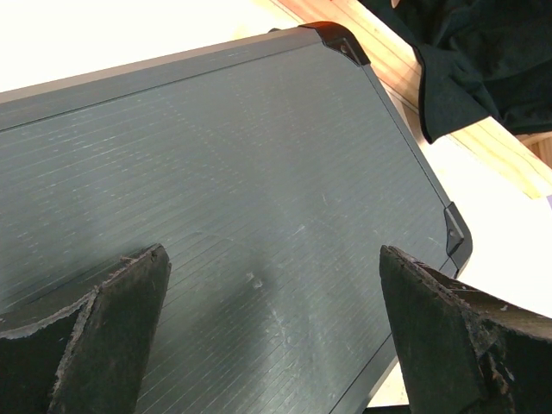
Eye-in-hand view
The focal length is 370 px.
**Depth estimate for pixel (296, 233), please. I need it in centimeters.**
19.5 centimeters

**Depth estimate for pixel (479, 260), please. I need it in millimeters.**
446 millimeters

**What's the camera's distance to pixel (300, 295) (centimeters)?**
18.5 centimeters

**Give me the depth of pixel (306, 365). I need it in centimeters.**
17.3 centimeters

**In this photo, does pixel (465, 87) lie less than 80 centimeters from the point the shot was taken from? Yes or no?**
yes

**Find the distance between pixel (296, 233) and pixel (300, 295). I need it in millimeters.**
32 millimeters

